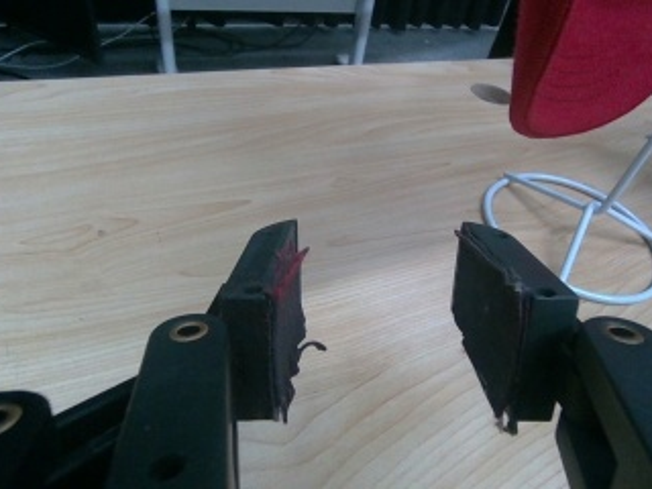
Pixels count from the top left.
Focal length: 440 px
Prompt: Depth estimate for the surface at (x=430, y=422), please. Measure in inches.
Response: Looks like 8.2 in.

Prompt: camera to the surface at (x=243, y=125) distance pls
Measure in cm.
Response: It's about 37.0 cm away.

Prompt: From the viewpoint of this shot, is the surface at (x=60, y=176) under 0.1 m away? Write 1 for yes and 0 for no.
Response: 0

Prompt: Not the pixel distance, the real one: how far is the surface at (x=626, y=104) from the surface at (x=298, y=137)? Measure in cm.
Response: My estimate is 24.8 cm.

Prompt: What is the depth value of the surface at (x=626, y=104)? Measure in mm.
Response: 166 mm or so.

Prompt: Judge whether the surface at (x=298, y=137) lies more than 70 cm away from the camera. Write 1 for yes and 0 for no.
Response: 0

